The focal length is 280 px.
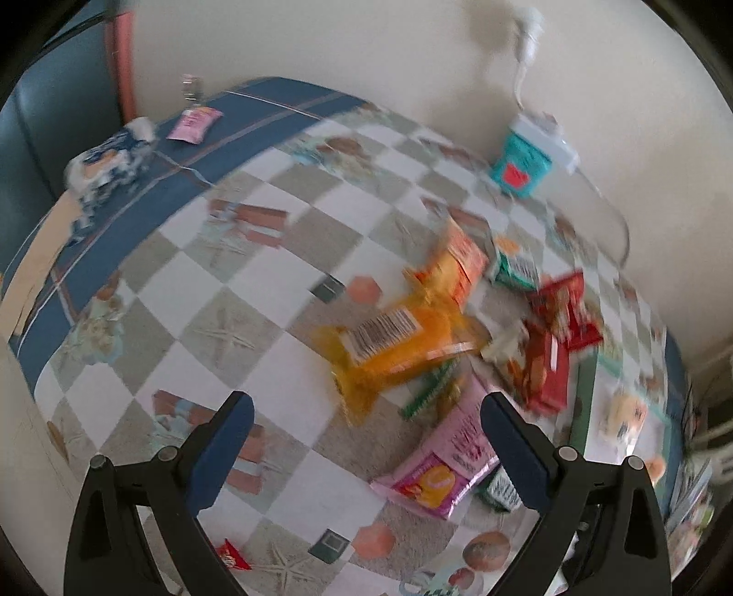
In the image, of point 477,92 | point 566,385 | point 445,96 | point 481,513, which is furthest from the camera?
point 445,96

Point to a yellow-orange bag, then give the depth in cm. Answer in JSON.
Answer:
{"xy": [393, 341], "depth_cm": 17.7}

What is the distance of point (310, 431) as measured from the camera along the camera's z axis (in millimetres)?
183

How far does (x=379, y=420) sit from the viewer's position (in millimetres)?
197

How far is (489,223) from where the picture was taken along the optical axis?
1.084ft

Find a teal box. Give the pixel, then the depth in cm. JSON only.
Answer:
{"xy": [519, 163], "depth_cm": 33.9}

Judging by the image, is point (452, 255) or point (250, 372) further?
point (452, 255)

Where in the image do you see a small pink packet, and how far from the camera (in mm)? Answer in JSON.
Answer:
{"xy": [193, 124], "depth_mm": 276}

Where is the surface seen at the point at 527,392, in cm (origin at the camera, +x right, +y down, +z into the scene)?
(13.3, 6.3, 19.8)

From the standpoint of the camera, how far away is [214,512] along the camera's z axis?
5.45 inches

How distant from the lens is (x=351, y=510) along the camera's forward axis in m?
0.16

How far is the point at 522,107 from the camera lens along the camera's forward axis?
0.974 feet

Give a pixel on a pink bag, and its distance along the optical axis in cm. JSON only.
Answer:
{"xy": [446, 462], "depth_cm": 15.2}

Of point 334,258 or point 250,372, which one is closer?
point 250,372

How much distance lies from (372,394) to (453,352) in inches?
2.48

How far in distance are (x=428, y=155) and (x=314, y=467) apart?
1.403ft

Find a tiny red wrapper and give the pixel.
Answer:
(231, 558)

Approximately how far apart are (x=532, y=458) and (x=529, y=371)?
6.61 inches

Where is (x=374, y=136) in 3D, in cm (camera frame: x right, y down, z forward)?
(1.4, -27.4, 37.0)

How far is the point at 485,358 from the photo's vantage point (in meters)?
0.23

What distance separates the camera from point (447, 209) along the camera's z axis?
1.053ft

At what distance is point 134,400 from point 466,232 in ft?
1.23
